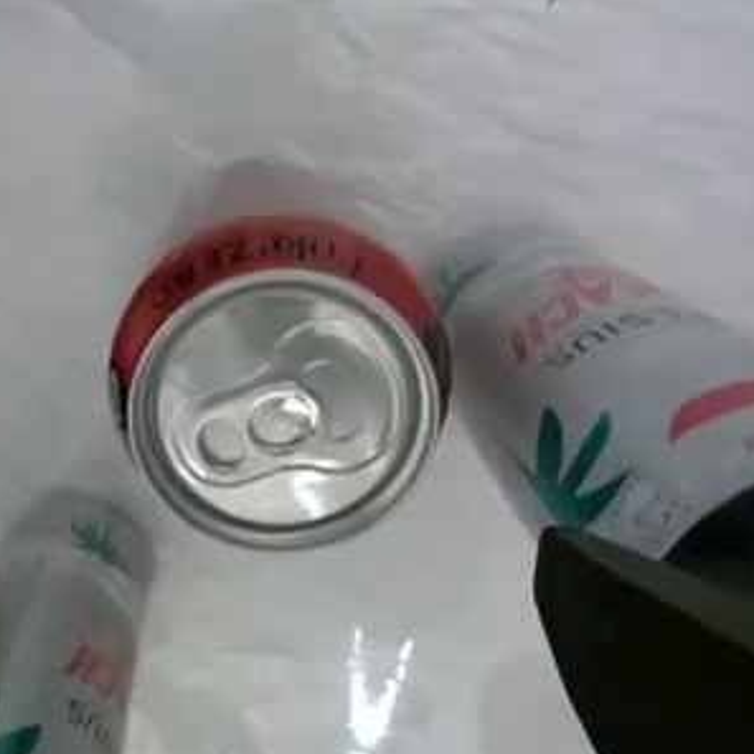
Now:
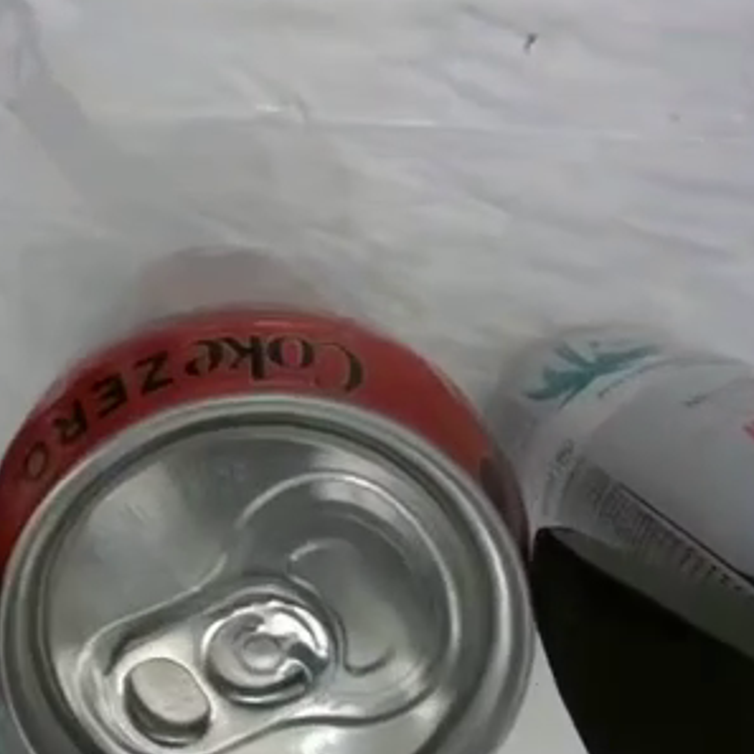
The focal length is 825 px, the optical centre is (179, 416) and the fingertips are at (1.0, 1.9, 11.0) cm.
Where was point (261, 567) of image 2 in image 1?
[286, 373]
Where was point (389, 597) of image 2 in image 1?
[361, 396]
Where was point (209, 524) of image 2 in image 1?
[258, 345]
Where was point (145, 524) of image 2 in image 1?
[220, 341]
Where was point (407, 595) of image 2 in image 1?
[371, 395]
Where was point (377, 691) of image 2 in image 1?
[346, 453]
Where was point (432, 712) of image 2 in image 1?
[379, 467]
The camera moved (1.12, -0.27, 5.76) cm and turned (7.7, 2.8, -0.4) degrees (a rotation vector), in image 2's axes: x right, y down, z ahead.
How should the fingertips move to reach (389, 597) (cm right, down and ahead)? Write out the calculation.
Same point in image 1: (361, 396)
Lens distortion: small
Without the rotation = (361, 396) rotated by (-7.7, -2.8, 0.4) degrees = (320, 508)
Disparity in y = 508 - 597 = -89 px
Pixels from centre = 508 - 416 = 92 px
Depth = (focal length * move down - pixels from centre * move ahead) / disparity = (825 * (-0.27) - 92 * 5.76) / (-89) = (-222.75 - 529.92) / (-89) = -752.67 / (-89) = 8.5 cm
Right of the camera = (x - centre x) * depth / focal length = (389 - 179) * 8.5 / 825 = 2.2 cm
Down from the camera = (y - centre y) * depth / focal length = (597 - 416) * 8.5 / 825 = 1.9 cm
From the fingertips = (right, down, depth) - fingertips = (2.2, 1.9, 8.5) - (1.0, 1.9, 11.0) = (1.2, 0.0, -2.5) cm
Between the fingers? yes
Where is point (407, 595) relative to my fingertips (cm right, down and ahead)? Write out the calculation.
Same point in image 1: (371, 395)
Lens distortion: small
Without the rotation = (371, 395) rotated by (-7.7, -2.8, 0.4) degrees = (330, 507)
Disparity in y = 507 - 595 = -88 px
Pixels from centre = 507 - 416 = 91 px
Depth = (focal length * move down - pixels from centre * move ahead) / disparity = (825 * (-0.27) - 91 * 5.76) / (-88) = (-222.75 - 524.16) / (-88) = -746.91 / (-88) = 8.5 cm
Right of the camera = (x - centre x) * depth / focal length = (407 - 179) * 8.5 / 825 = 2.3 cm
Down from the camera = (y - centre y) * depth / focal length = (595 - 416) * 8.5 / 825 = 1.8 cm
From the fingertips = (right, down, depth) - fingertips = (2.3, 1.8, 8.5) - (1.0, 1.9, 11.0) = (1.3, -0.1, -2.5) cm
Between the fingers? yes
